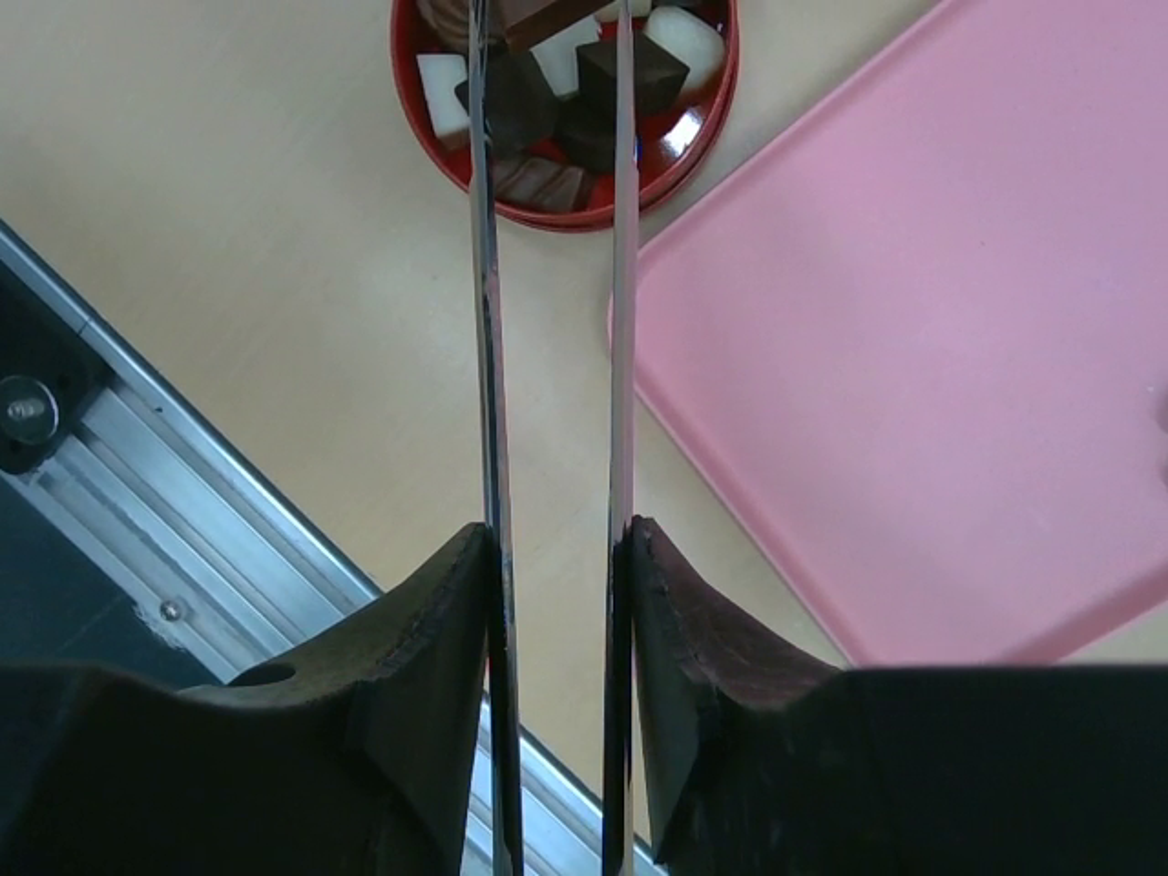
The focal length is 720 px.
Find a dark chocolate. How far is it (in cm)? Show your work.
Location: (521, 99)
Opposite edges: (521, 53), (521, 150)
Size in pixels = 150 - 53 = 97 px
Real size ≈ 3.0 cm
Depth = focal length * real size / size in pixels = 720 * 3.0 / 97 = 22.3 cm
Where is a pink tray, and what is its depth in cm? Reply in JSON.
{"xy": [902, 338], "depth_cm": 26.2}
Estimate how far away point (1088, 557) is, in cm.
27.0
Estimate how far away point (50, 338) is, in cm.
30.2
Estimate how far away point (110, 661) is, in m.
0.34
